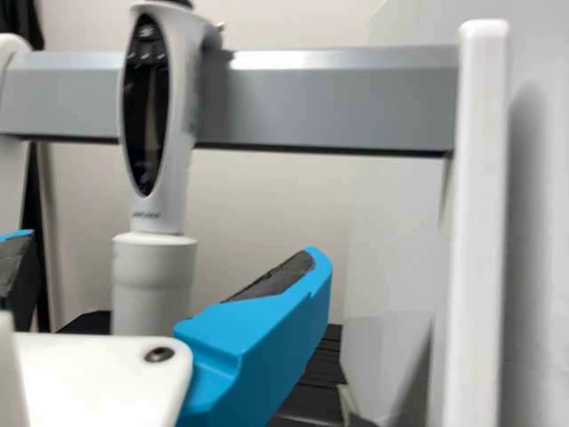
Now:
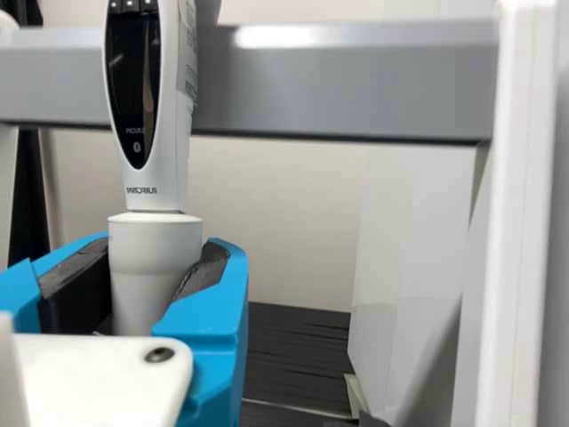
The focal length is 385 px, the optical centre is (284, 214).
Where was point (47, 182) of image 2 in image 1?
[47, 198]
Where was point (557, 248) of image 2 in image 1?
[520, 248]
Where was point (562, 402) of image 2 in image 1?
[528, 390]
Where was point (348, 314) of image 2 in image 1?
[340, 326]
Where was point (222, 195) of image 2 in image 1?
[219, 210]
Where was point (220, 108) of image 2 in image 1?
[216, 123]
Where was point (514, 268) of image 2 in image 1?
[474, 262]
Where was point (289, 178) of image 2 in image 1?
[284, 193]
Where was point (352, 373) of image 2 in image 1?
[344, 383]
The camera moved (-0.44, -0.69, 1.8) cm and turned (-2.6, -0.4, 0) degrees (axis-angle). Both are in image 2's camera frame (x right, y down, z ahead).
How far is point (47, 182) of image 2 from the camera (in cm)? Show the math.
Match in image 1: (47, 198)
Lens distortion: small
With the camera's turn undone = (47, 198) rotated by (2.6, 0.4, 0) degrees = (50, 181)
Parallax in x = 50 - 47 = 3 px, too small to triangulate
Depth by eye ~ 105.0 cm
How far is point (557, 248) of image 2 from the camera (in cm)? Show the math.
Match in image 1: (520, 248)
Lens distortion: small
With the camera's turn undone = (520, 248) rotated by (2.6, 0.4, 0) degrees = (523, 231)
Parallax in x = 523 - 557 = -34 px
Pixels from centre = 523 - 284 = 239 px
Depth = (focal length * move right - pixels from centre * move ahead) / parallax = (385 * (-0.44) - 239 * 1.8) / (-34) = (-169.4 - 430.2) / (-34) = -599.6 / (-34) = 17.6 cm
